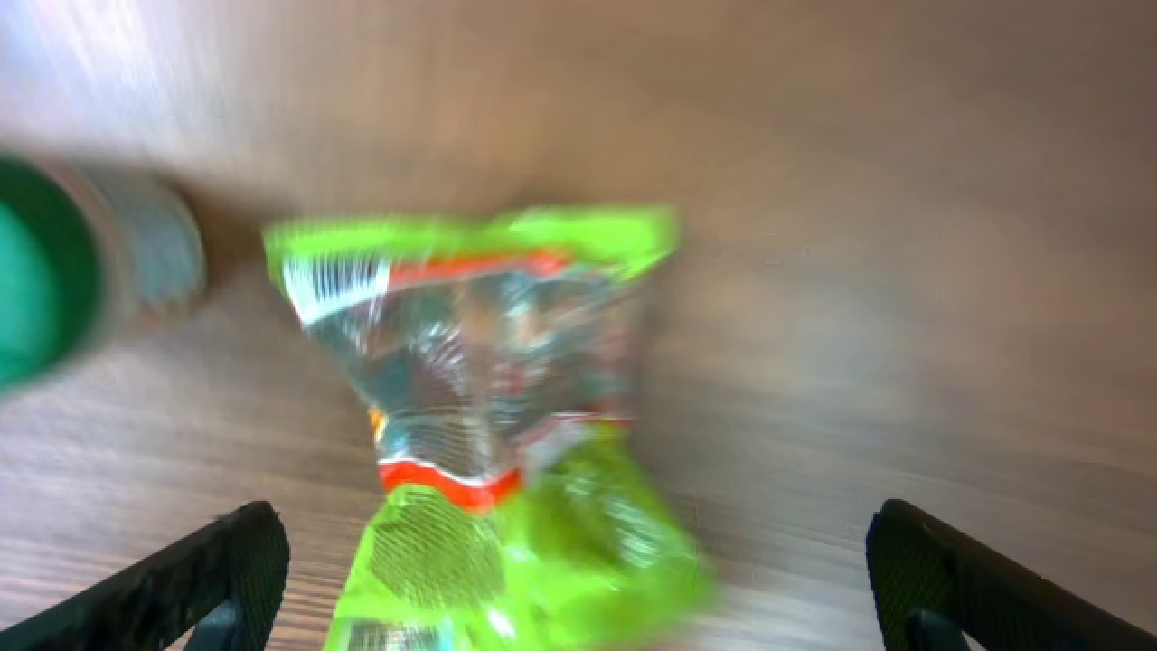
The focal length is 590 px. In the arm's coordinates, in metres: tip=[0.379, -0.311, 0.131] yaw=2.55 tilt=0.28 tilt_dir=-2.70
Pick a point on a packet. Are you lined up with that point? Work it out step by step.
Packet: pixel (528, 550)
Where the gripper would land: (525, 340)
Error right in the image ≈ -0.002 m
Error up in the image ≈ -0.054 m
Image right, in the arm's axes = (cos(yaw), sin(yaw)) = (cos(2.55), sin(2.55)) = (-0.830, 0.558)
Image up, in the arm's axes = (-sin(yaw), cos(yaw)) = (-0.558, -0.830)
Move = error right · image right + error up · image up = -0.002 · (-0.830, 0.558) + (-0.054) · (-0.558, -0.830) = (0.032, 0.044) m
Goal = tip + move = (0.379, -0.311) + (0.032, 0.044) = (0.411, -0.267) m
Length of the move = √(0.032² + 0.044²) = 0.054 m
Lined up (within 0.02 m)? 0.054 ≥ 0.02, so no
